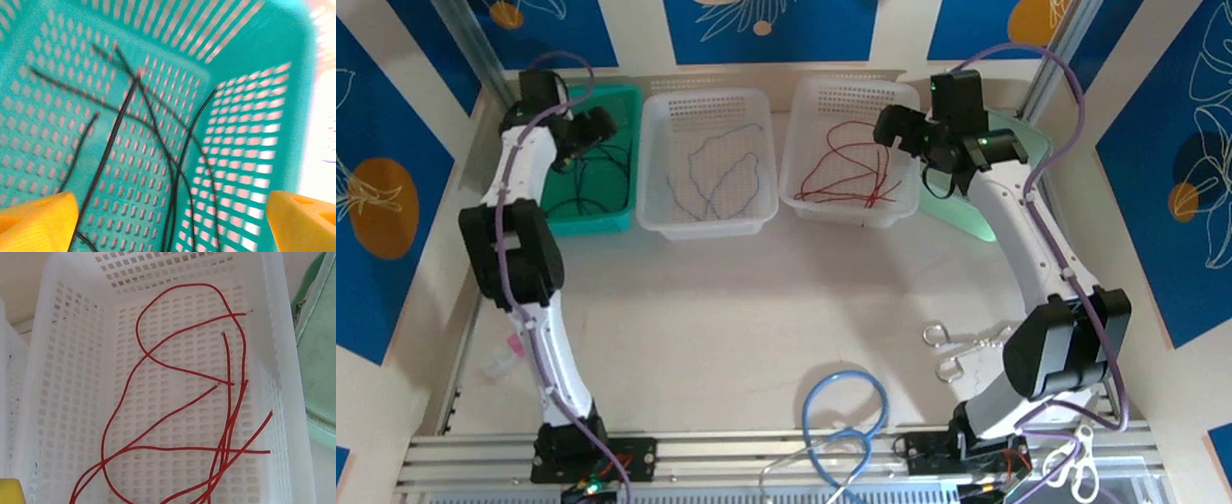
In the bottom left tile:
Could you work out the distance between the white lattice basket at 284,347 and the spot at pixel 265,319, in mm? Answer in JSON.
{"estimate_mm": 61}
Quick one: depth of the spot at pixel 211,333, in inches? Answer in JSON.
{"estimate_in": 15.4}
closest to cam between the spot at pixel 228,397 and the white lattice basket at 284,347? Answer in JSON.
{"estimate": "white lattice basket at 284,347"}
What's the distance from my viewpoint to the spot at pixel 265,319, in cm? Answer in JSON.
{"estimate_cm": 30.7}
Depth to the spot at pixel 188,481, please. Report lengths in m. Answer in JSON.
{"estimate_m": 0.344}
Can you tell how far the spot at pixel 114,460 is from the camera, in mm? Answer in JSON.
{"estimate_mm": 382}
